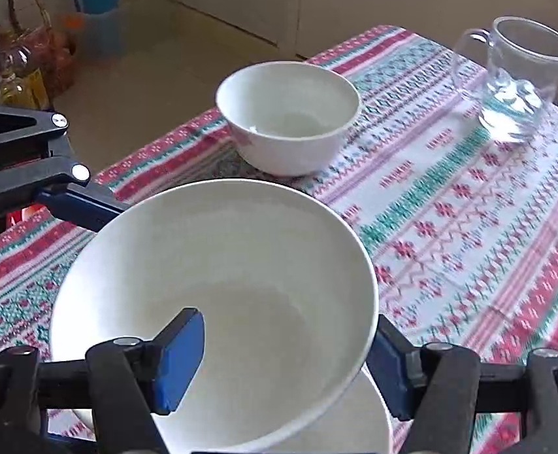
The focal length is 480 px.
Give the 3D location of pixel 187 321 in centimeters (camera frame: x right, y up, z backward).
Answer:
(-2.4, -2.5, -12.8)

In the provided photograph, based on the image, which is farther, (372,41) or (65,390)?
(372,41)

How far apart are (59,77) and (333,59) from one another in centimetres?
118.6

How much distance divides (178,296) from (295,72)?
0.278 m

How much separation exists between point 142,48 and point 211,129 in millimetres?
1390

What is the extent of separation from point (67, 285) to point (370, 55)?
457 millimetres

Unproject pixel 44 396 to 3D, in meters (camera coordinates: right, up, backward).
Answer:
(-0.047, -0.035, -0.086)

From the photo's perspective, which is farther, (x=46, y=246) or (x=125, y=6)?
(x=125, y=6)

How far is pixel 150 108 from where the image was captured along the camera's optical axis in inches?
54.42

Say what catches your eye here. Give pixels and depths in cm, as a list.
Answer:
- smaller white bowl (289, 117): 41.0 cm

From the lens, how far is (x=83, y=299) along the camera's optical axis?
15.4cm

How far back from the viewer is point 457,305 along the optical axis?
0.303m

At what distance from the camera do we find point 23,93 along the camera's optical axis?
107.1 cm

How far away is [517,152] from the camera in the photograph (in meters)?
0.414

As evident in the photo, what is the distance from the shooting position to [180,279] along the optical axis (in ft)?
0.580

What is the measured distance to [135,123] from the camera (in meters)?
1.338

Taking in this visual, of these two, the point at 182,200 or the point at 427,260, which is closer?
the point at 182,200

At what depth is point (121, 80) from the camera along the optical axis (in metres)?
1.483
